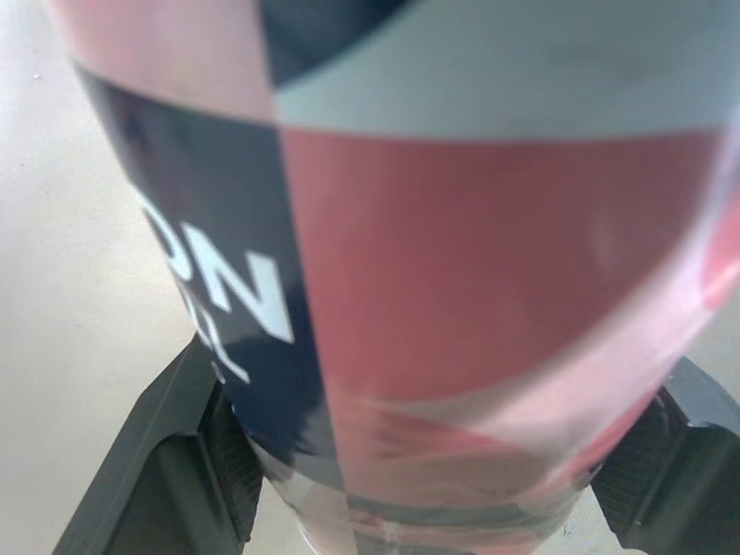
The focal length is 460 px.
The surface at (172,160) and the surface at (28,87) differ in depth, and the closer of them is the surface at (172,160).
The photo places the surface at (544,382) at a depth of 5.7 cm.
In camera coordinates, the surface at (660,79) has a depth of 4.1 cm.
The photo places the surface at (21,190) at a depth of 13.0 cm.
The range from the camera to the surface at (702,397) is 6.3 cm.
